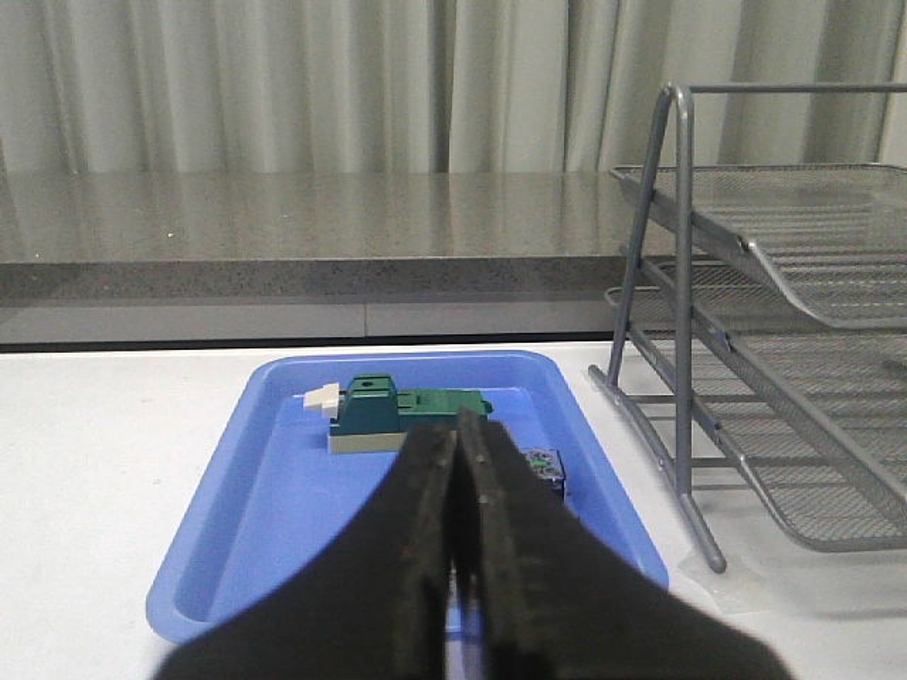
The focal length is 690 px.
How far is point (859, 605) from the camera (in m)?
0.382
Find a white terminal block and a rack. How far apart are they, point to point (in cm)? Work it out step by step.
White terminal block: pixel (322, 400), depth ≈ 52.2 cm
Rack: pixel (780, 293), depth ≈ 36.1 cm
Difference in the image plane ≈ 27.8 cm
Depth difference = 52.2 − 36.1 = 16.1 cm
Distance = √(difference in the image plane² + depth difference²) = √(27.8² + 16.1²) = 32.1 cm
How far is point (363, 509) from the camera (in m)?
0.088
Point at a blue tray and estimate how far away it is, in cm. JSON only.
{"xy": [275, 495], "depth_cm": 47.4}
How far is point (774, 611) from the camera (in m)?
0.379
